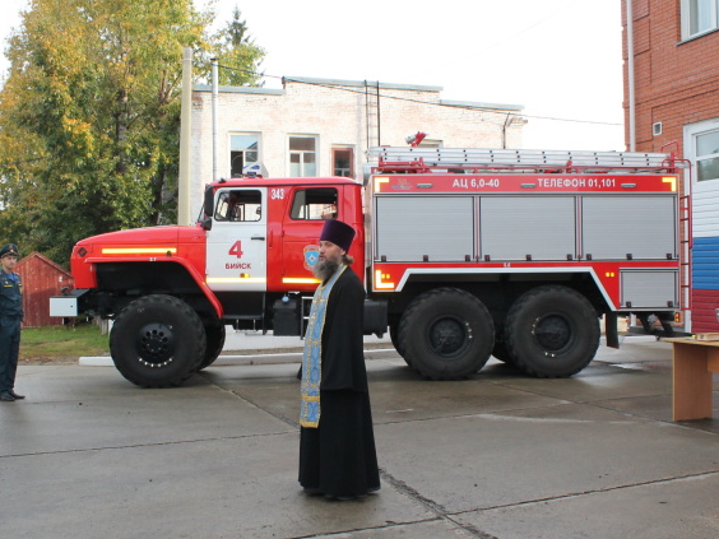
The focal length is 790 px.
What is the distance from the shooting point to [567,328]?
1111 cm

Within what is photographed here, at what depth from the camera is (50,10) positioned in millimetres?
27159

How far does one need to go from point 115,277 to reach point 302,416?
6.14 meters

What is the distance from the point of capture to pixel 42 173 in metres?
23.6

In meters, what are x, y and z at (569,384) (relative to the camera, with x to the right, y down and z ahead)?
(2.79, 1.53, 10.65)

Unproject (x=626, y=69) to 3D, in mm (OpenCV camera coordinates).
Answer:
(5383, -4035, 16289)

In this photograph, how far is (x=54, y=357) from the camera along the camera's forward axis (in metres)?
14.8

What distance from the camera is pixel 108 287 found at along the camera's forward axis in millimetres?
10877

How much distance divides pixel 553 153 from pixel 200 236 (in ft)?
16.6

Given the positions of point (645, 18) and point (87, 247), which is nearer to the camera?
point (87, 247)

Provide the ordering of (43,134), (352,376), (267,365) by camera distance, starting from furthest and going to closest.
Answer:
(43,134) > (267,365) > (352,376)

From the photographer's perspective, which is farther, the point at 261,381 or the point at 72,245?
the point at 72,245

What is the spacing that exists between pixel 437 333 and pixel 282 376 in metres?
2.65

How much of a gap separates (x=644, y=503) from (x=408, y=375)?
6.67 m

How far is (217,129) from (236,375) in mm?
11879

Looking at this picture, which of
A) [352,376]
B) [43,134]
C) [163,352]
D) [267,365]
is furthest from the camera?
[43,134]

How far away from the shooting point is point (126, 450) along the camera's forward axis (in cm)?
702

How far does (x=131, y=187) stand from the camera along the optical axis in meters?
22.7

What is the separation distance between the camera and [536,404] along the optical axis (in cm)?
907

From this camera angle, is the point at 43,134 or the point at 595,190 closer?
the point at 595,190

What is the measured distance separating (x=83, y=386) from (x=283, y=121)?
44.5 ft

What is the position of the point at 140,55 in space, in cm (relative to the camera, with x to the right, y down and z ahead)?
(-652, -638, 2355)

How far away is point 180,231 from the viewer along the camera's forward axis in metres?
10.8
